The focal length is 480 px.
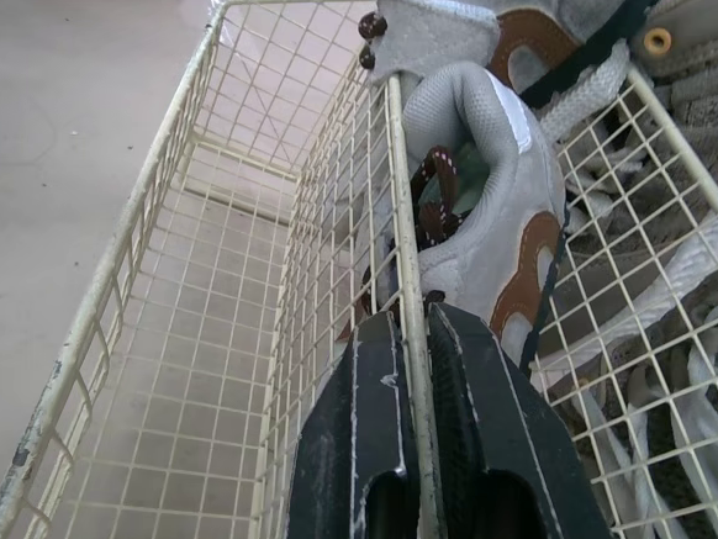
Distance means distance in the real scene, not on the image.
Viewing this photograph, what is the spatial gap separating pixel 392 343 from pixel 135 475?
0.155 meters

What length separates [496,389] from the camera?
68mm

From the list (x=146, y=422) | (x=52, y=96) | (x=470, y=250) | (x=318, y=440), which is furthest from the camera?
(x=52, y=96)

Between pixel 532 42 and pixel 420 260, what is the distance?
0.084 meters

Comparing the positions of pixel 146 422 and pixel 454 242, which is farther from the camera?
pixel 146 422

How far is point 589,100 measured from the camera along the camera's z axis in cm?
14.7

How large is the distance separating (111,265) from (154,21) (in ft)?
0.978

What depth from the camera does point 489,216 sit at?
0.112m

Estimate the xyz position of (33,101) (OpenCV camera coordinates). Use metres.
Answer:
(-0.176, -0.091, 0.263)

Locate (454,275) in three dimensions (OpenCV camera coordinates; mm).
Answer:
(21, 1, 105)

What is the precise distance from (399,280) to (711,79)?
4.84 inches

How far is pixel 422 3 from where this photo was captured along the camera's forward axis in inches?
5.22

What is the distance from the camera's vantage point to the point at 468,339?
0.078 meters

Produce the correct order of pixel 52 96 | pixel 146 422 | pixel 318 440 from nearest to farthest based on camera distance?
pixel 318 440, pixel 146 422, pixel 52 96

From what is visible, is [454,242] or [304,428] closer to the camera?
[304,428]

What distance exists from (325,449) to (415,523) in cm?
1.5

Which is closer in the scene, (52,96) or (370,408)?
(370,408)

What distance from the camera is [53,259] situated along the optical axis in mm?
219

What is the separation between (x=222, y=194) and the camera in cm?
28.7

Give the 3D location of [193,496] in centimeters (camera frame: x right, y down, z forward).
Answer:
(-6.5, 8.9, 18.8)

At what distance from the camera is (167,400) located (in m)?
0.206

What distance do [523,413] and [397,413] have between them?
0.056ft

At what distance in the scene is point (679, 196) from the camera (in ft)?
0.461
